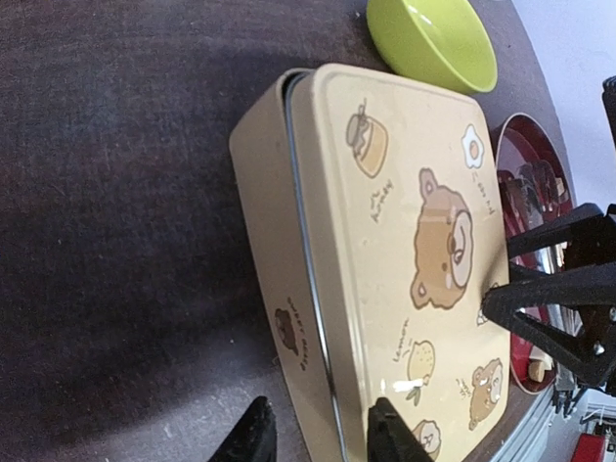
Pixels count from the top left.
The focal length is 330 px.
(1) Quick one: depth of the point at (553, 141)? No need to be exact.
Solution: The point at (553, 141) sits about 43cm away.
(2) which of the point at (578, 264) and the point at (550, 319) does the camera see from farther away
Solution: I think the point at (550, 319).
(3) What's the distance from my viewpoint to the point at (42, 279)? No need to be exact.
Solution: 10cm from the camera.
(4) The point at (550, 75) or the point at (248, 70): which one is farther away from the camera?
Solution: The point at (550, 75) lies farther out.
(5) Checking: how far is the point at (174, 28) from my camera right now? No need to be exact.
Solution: Around 13cm.
